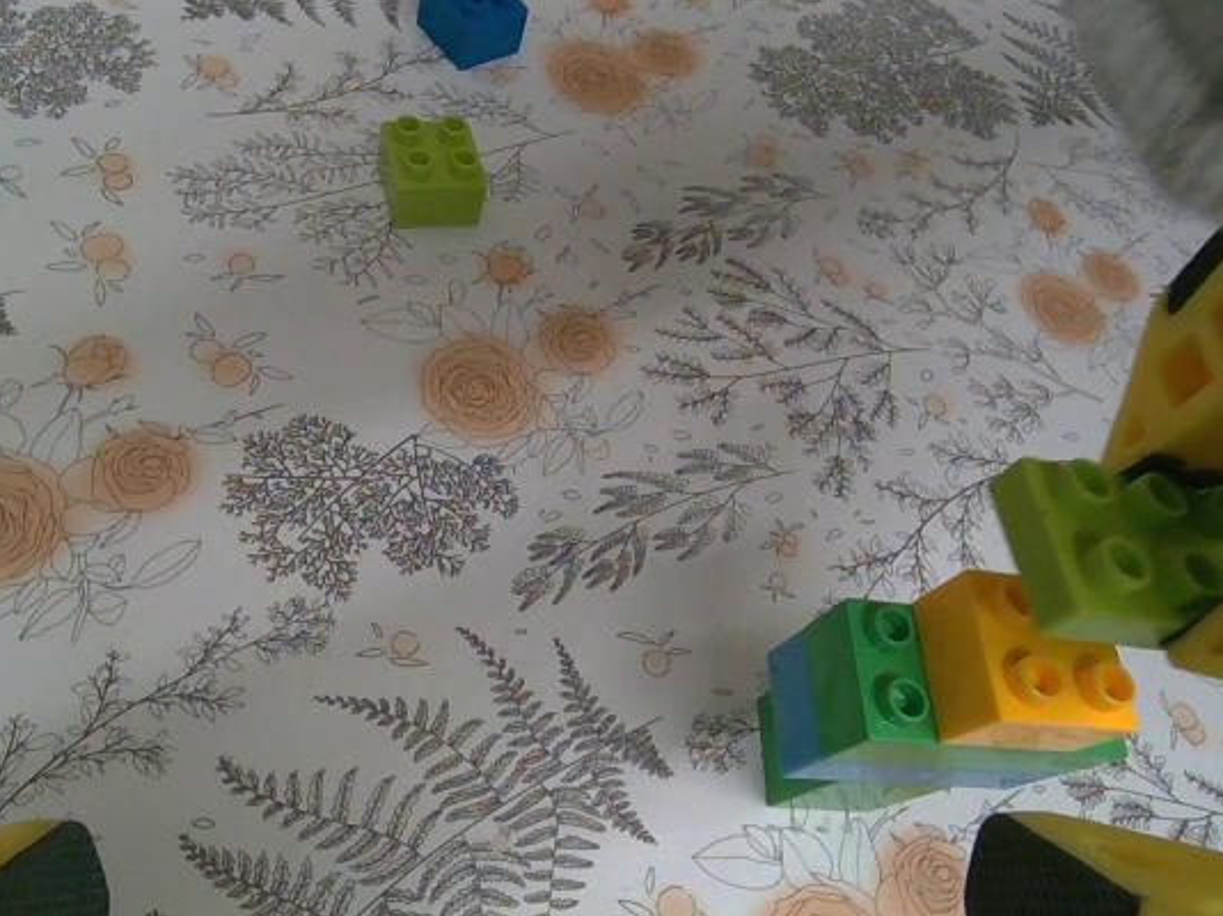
A string stretched from the blue brick at pixel [470, 17] to the loose lime brick at pixel [434, 170] would measure 88 millimetres.
The width of the loose lime brick at pixel [434, 170] is 36 millimetres.
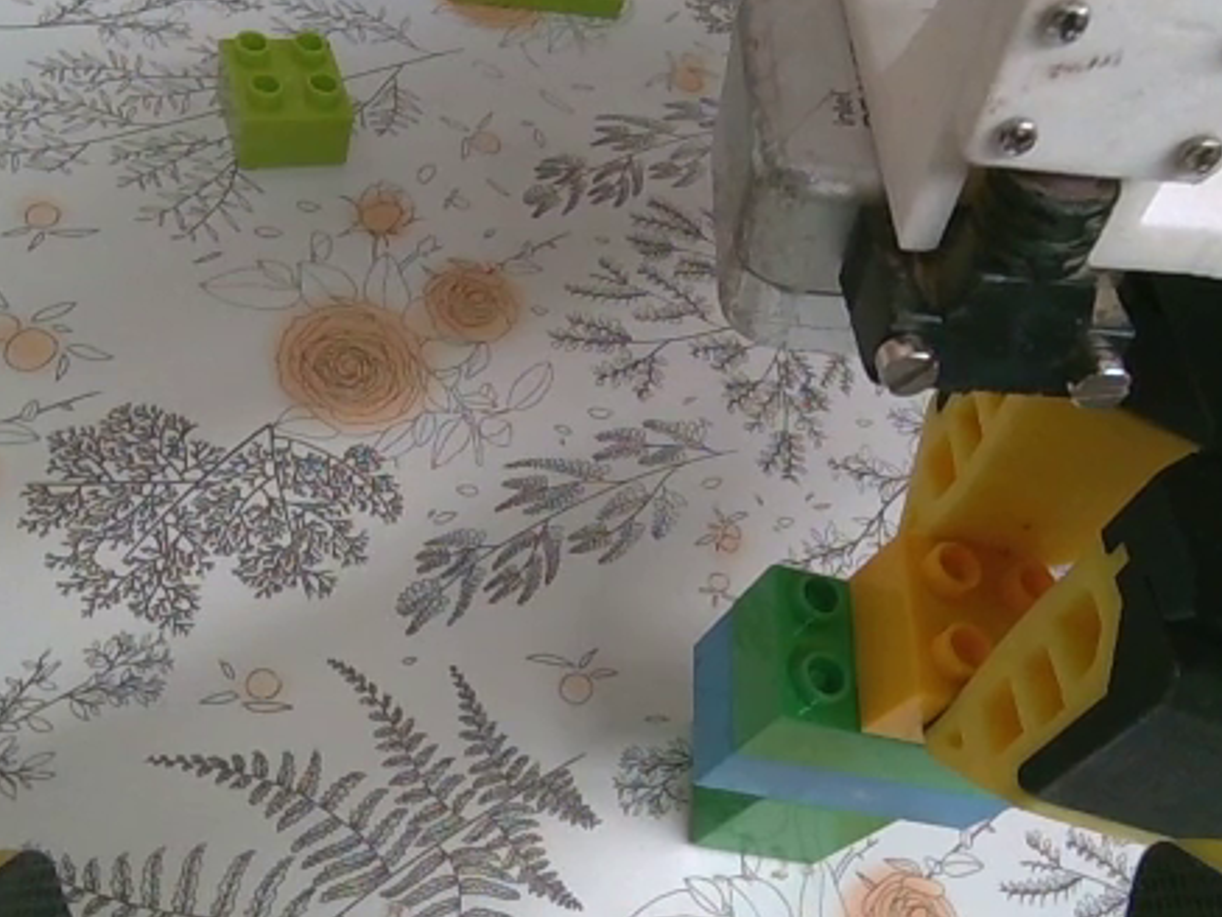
The width of the small lime brick at pixel [286, 99] is 33 millimetres.
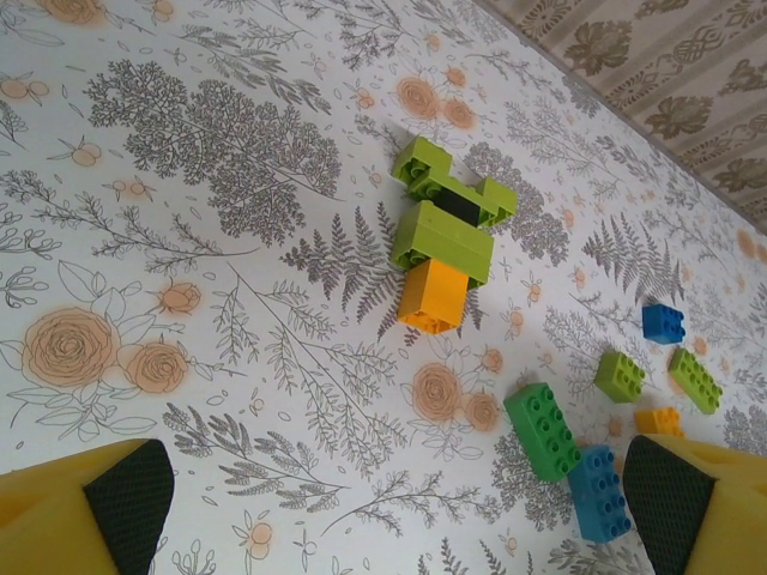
The width of the small orange brick at pixel [433, 295] is 42 millimetres.
